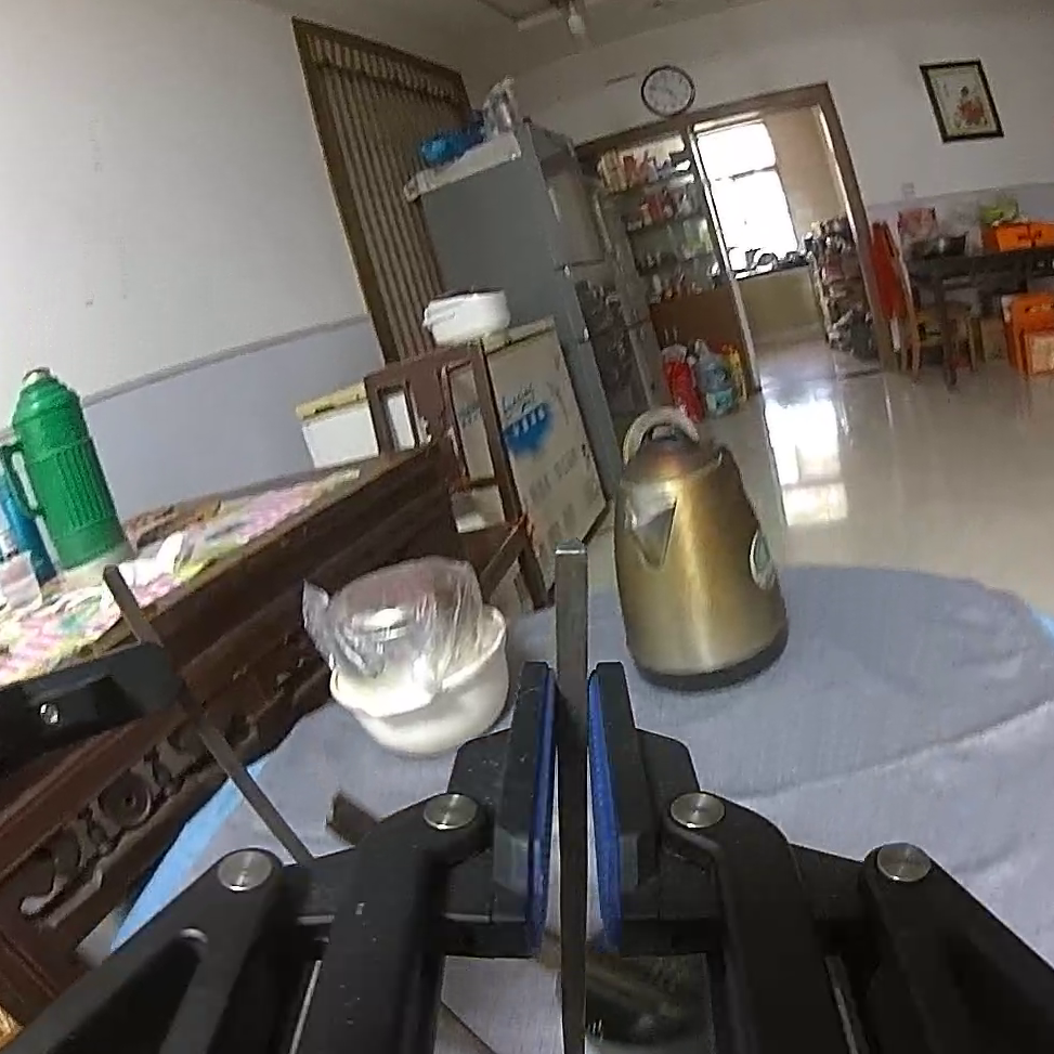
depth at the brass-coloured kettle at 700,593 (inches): 22
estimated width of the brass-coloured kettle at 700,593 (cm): 13
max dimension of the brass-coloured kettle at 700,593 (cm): 25
